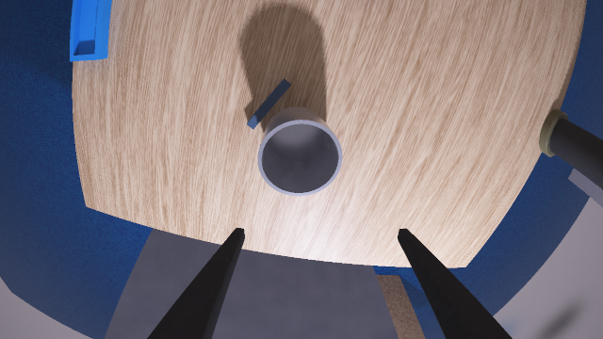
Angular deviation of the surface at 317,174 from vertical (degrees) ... 3 degrees
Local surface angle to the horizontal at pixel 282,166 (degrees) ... 85 degrees
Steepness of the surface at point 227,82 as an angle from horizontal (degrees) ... 0 degrees
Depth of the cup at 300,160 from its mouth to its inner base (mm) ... 58 mm
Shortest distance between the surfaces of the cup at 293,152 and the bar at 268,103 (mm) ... 8 mm
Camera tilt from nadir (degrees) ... 29 degrees
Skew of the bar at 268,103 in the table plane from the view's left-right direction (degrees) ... 48 degrees
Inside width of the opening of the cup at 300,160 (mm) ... 68 mm
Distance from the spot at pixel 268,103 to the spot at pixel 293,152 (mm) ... 63 mm
